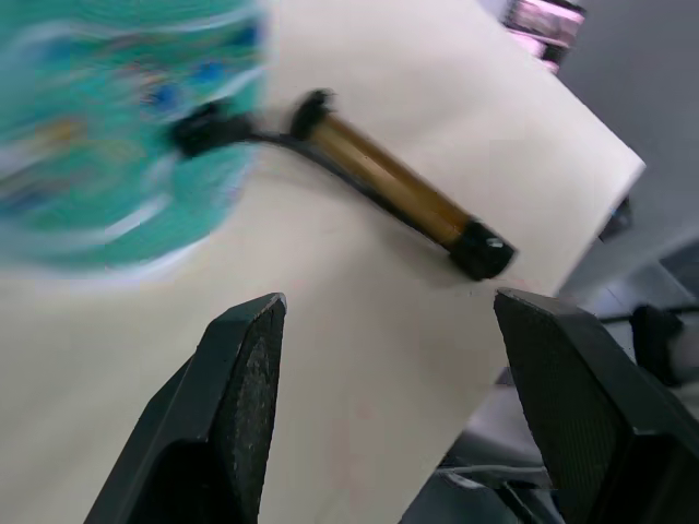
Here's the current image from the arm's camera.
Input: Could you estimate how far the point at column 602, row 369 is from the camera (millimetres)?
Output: 64mm from the camera.
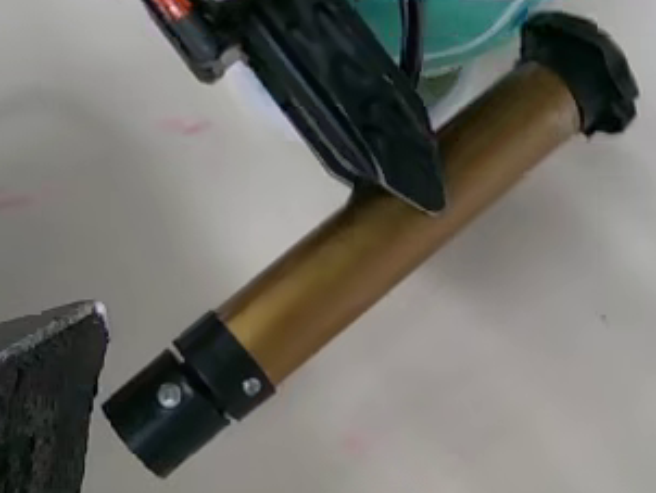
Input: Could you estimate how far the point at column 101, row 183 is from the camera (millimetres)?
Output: 368mm from the camera.
